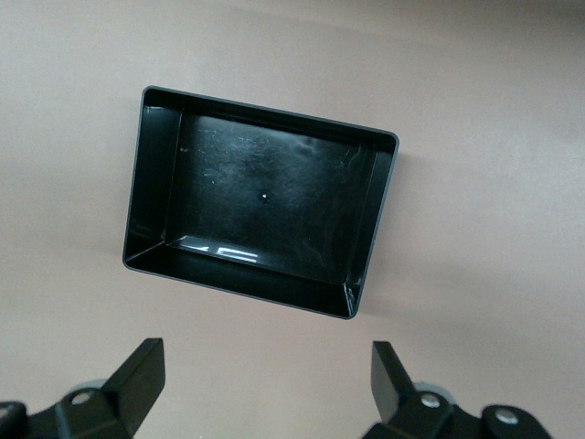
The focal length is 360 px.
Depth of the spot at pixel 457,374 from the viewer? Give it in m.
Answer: 0.551 m
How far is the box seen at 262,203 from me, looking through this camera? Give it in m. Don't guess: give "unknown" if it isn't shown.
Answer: 0.540 m
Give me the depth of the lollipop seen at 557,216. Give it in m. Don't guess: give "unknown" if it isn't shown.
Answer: unknown
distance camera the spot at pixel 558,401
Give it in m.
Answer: 0.540 m
